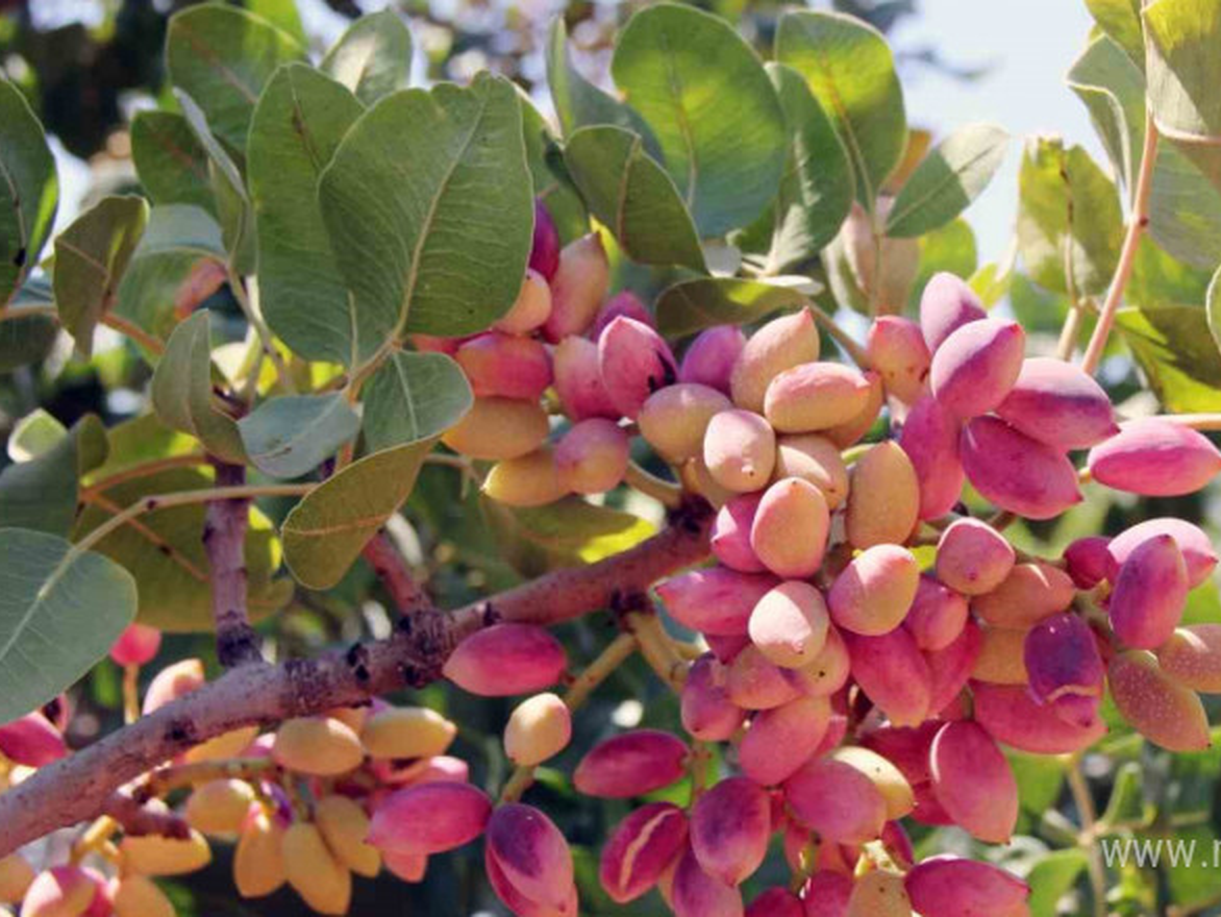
Checking: how far is the unripe pistachio near (x=1155, y=459) from my camera right now?
1. 110.6 cm
2. 37.3 cm
3. 21.7 cm
4. 64.2 cm
2

Say whether the leaf stem near (x=1128, y=249) is located less than 88 cm from the camera that shot this.
1. No
2. Yes
2

How far away does the spot at pixel (x=947, y=659) sit from the point where this was shot?
1. 36.4 cm
2. 20.9 cm
1

Can you tell how far the spot at pixel (x=478, y=253) is from the camera?
1. 26.9 cm
2. 19.1 cm
3. 37.9 cm
3

Distance from camera to the spot at pixel (x=1003, y=367): does it exceed 17 cm?
1. Yes
2. No
1

I'd like the distance from the camera to the spot at pixel (x=442, y=284).
1. 17.7 cm
2. 38.4 cm
2

Estimate the real-world distance between the unripe pistachio near (x=1155, y=459) and the leaf stem near (x=1128, y=249).
1. 10.7 cm
2. 1.9 cm
3. 6.0 cm
4. 3.4 cm
3

The spot at pixel (x=1003, y=367) to the spot at pixel (x=478, y=253), how far?
1. 8.4 cm
2. 4.2 cm
1

